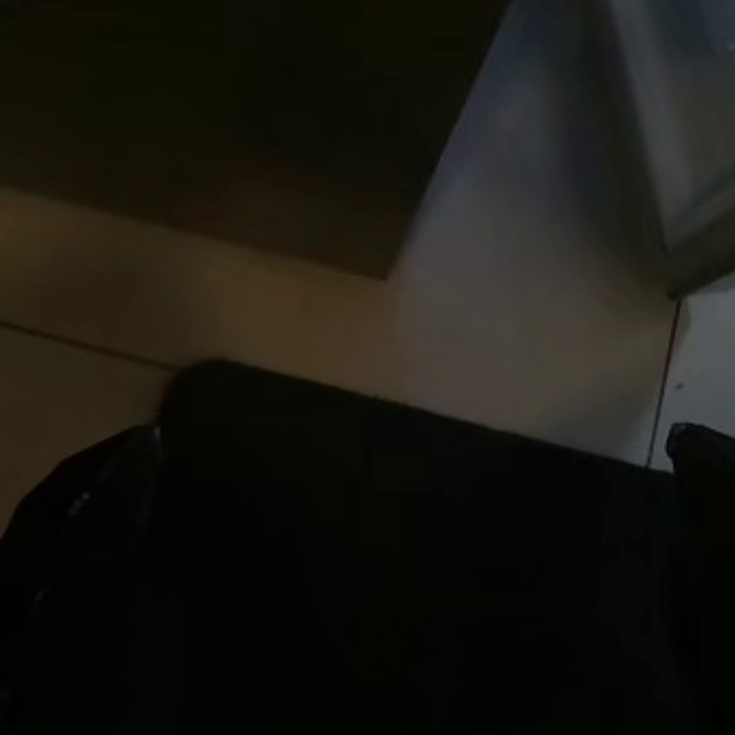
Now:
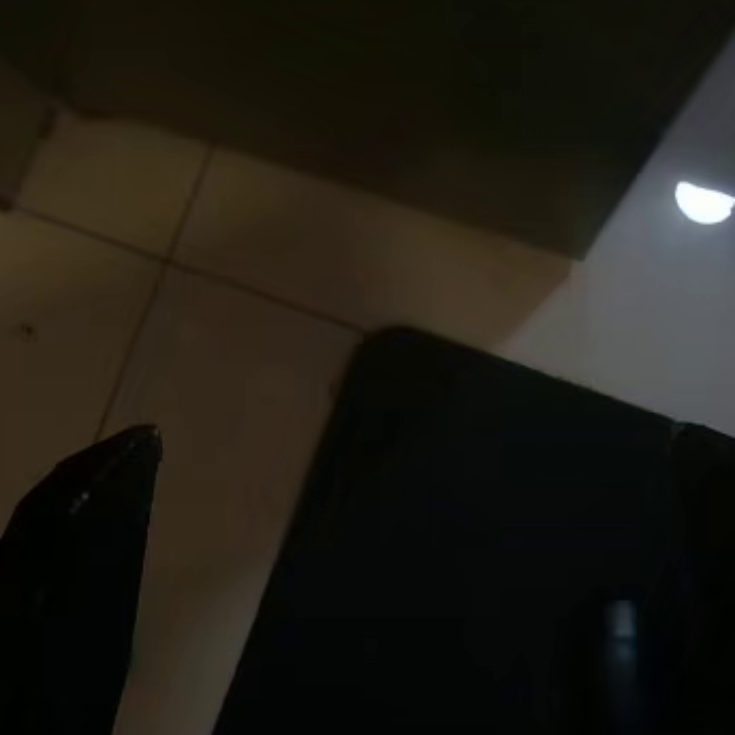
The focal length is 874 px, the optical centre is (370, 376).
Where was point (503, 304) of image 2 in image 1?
[314, 329]
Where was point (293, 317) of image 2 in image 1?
[99, 359]
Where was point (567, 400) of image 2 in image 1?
[386, 419]
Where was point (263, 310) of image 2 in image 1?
[66, 355]
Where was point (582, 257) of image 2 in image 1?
[386, 278]
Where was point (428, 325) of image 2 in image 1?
[241, 357]
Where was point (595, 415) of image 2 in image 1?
[414, 431]
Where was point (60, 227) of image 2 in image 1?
out of view
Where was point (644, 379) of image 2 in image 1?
[457, 391]
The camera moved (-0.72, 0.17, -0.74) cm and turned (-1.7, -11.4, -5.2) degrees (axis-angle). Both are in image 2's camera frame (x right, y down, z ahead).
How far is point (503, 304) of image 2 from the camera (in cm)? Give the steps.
In image 1: (314, 329)
Lens distortion: small
With the camera's turn undone = (314, 329) rotated by (1.7, 11.4, 5.2) degrees = (494, 305)
Parallax in x = 494 − 503 = -9 px, too small to triangulate
Estimated depth ≈ 68.7 cm
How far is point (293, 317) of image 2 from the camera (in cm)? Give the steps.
In image 1: (99, 359)
Lens distortion: small
With the camera's turn undone = (99, 359) rotated by (1.7, 11.4, 5.2) degrees = (284, 318)
Parallax in x = 284 − 293 = -9 px, too small to triangulate
Estimated depth ≈ 71.4 cm
